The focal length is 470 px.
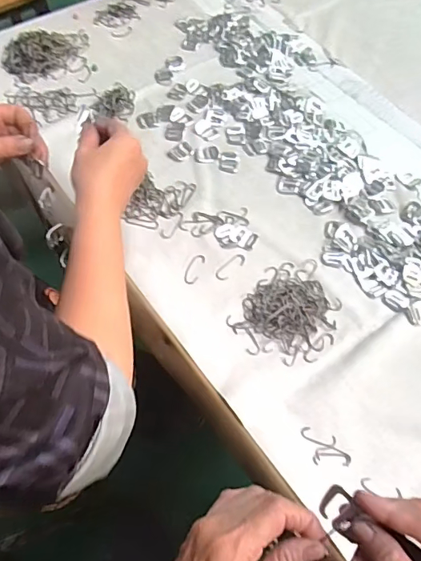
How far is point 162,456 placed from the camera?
102.3 cm

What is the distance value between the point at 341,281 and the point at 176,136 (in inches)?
12.56

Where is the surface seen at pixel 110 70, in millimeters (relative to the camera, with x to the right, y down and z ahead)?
(-160, -337, 765)

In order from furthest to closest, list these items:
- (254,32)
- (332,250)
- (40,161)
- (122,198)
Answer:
(254,32), (332,250), (40,161), (122,198)

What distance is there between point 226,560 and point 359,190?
49.5 cm

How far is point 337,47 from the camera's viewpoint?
805 millimetres

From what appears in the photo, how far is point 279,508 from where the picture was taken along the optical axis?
0.273 metres

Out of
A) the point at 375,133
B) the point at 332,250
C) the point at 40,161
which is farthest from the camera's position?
the point at 375,133

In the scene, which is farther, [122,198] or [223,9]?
[223,9]

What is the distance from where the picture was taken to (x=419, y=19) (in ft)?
2.766

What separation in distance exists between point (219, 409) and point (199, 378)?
38mm

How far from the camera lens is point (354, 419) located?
0.464m

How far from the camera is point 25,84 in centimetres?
74.1

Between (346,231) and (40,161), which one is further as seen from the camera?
(346,231)

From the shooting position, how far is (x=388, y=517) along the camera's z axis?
0.840 feet

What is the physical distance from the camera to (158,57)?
2.570 feet

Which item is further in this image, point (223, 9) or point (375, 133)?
point (223, 9)

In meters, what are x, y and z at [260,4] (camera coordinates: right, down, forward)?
(0.092, -0.505, 0.873)

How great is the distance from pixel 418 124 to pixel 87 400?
64.6 cm

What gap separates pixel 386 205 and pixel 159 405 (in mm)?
665

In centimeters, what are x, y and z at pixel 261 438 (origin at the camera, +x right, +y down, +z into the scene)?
(5.0, 15.4, 45.1)

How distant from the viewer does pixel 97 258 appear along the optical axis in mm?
421

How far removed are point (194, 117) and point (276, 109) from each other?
0.403 feet
